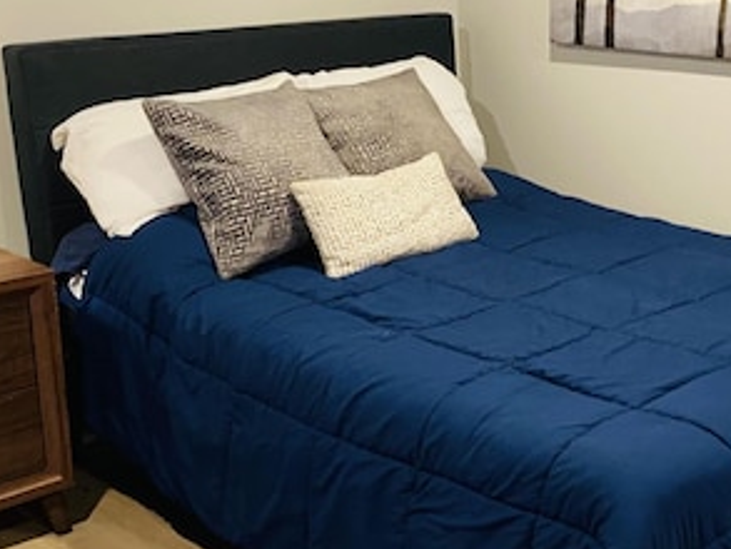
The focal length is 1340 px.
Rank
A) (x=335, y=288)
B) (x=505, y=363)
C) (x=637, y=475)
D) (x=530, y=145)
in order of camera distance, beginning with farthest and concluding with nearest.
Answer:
(x=530, y=145) > (x=335, y=288) > (x=505, y=363) > (x=637, y=475)

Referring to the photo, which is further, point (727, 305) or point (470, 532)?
point (727, 305)

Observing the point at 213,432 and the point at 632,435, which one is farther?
the point at 213,432

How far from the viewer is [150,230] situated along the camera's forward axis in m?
3.30

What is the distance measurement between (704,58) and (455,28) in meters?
1.02

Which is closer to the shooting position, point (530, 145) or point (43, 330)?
point (43, 330)

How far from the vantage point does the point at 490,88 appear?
4298 millimetres

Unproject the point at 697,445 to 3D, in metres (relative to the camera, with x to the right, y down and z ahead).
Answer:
(0.55, 0.28, 2.16)

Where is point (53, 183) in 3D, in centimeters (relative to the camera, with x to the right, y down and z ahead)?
(-78, -23, 351)

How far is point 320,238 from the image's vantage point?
123 inches

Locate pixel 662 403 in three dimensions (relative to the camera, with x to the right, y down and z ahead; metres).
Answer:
(0.52, 0.23, 2.31)

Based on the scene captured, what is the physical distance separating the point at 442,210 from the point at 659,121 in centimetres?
84

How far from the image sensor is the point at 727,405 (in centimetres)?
228

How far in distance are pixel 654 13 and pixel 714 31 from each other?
21 cm

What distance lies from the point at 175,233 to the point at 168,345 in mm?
328

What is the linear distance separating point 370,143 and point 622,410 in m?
1.33

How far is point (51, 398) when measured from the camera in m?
3.17

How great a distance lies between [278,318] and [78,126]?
90cm

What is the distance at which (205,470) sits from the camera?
2982mm

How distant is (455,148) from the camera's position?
361cm

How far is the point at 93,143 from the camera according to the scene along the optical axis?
3.39 m

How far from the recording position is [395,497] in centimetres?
245

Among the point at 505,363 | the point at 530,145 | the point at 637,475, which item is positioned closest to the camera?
the point at 637,475
